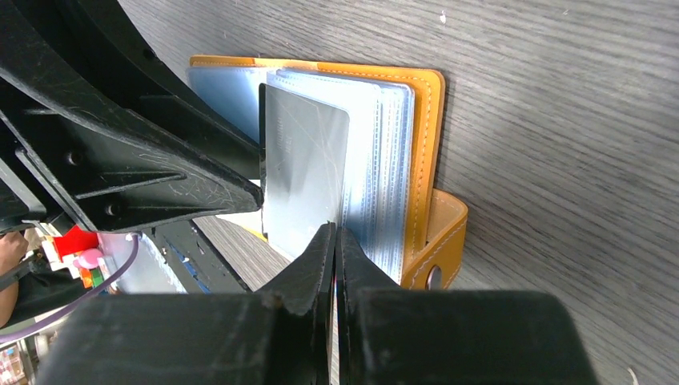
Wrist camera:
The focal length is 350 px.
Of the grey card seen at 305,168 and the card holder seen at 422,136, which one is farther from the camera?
The grey card is more distant.
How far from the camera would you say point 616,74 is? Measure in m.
The depth is 0.082 metres.
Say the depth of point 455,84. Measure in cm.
Depth: 11.1 centimetres.
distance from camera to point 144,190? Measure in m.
I'd estimate 0.163 metres.
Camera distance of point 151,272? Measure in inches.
Close to 19.1 inches.
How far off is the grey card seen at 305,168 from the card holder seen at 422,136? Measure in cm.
roughly 5.7 centimetres
